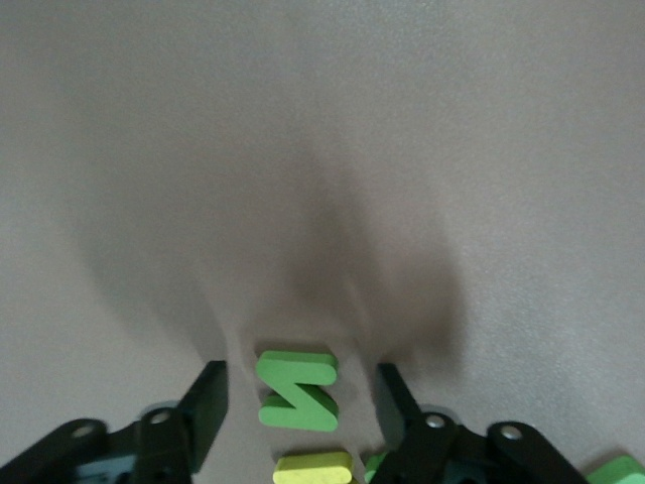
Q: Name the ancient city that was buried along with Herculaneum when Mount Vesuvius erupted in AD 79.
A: Pompeii
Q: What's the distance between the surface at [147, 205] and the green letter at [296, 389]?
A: roughly 3.6 inches
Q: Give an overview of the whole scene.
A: Two black gripper fingers reach in from the bottom of the view over a plain, pale greyish surface. A green letter-like piece lies between them, with a yellow piece and parts of other green pieces along the bottom edge. Soft shadows fall across the middle of the otherwise empty surface.
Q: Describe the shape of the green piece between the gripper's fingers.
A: It is shaped like a chunky letter Z, or an N seen on its side, with rounded corners.
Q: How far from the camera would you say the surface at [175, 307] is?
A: roughly 6.3 inches
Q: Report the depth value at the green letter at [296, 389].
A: roughly 6.0 inches
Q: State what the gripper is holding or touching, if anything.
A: The gripper doesn't appear to be holding anything; its fingers are open on either side of a green piece.
